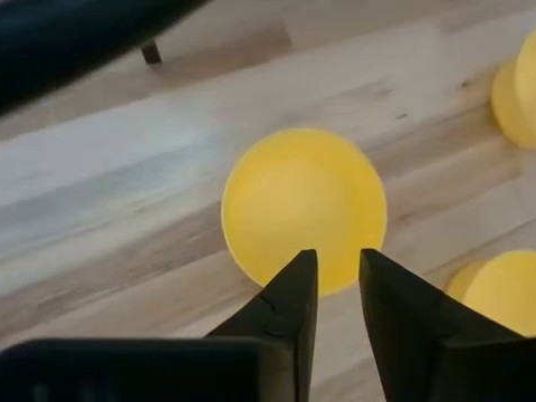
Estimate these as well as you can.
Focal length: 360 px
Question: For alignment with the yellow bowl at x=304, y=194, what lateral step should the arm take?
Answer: left 1.4 cm

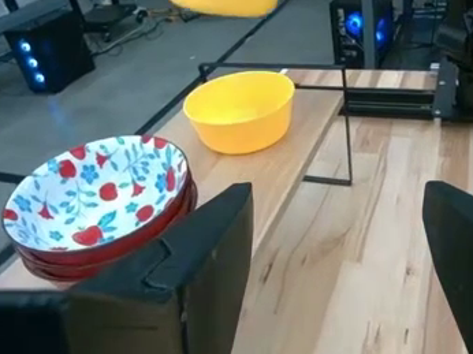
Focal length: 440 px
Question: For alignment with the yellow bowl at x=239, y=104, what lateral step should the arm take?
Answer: left 8.0 cm

